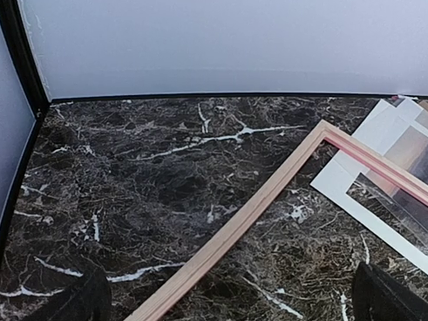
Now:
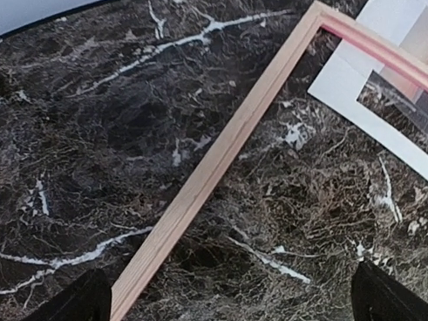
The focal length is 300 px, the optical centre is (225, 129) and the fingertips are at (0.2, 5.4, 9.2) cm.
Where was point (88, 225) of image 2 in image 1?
[132, 254]
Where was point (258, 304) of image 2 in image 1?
out of view
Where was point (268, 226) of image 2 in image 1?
[274, 273]
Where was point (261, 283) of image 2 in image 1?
[264, 314]
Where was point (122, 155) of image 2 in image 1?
[168, 209]
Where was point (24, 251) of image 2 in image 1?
[69, 265]
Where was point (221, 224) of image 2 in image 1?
[239, 267]
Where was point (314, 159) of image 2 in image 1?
[311, 230]
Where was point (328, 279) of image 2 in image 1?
[317, 317]
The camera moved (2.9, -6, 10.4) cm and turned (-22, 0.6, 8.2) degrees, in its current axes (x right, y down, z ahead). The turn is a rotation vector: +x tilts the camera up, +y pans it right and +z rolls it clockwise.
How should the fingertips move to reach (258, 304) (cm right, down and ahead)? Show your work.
Same point in image 1: out of view, so can't triangulate
Depth by eye ≈ 22.9 cm
Right of the camera ≈ 2.9 cm
Down from the camera ≈ 15.2 cm
Offset = (right, down, depth) - fingertips = (2.9, 15.2, 22.9) - (0.2, 5.4, 9.2) = (2.7, 9.8, 13.7) cm
Between the fingers? no
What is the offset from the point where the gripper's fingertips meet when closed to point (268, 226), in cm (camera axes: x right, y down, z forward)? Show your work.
Same point in image 1: (274, 273)
Lens distortion: too large to triangulate
Depth by eye ≈ 25.7 cm
Right of the camera ≈ 3.9 cm
Down from the camera ≈ 8.7 cm
Offset = (right, down, depth) - fingertips = (3.9, 8.7, 25.7) - (0.2, 5.4, 9.2) = (3.7, 3.3, 16.5) cm
Between the fingers? no
